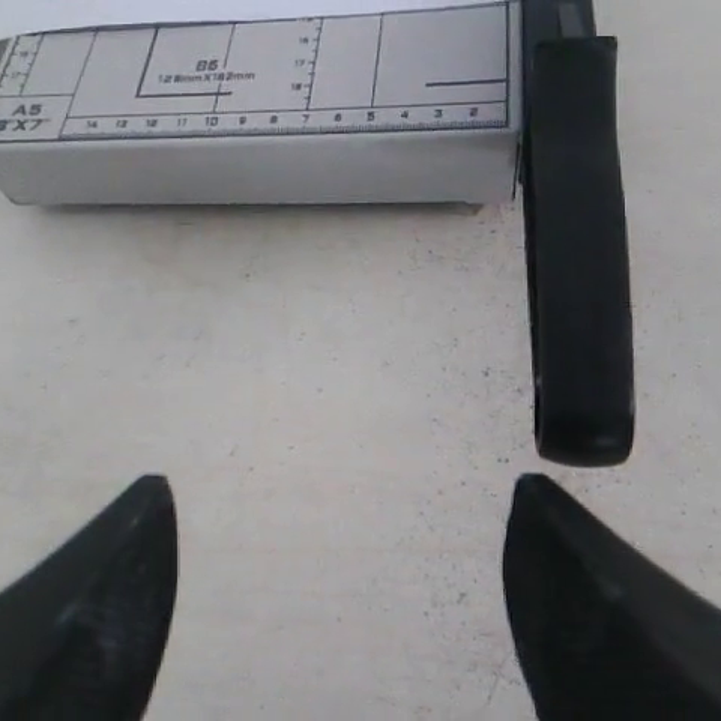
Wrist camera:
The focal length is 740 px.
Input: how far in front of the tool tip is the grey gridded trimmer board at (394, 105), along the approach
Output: The approach-axis offset between the TCP and the grey gridded trimmer board at (394, 105) is 0.131 m.
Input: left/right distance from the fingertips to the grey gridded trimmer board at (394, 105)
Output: Lining my fingers up with the grey gridded trimmer board at (394, 105) takes a sideways move of 0.017 m to the right.
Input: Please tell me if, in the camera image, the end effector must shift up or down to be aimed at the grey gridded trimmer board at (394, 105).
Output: From the wrist cam's viewpoint, getting the tool on the grey gridded trimmer board at (394, 105) means going up.
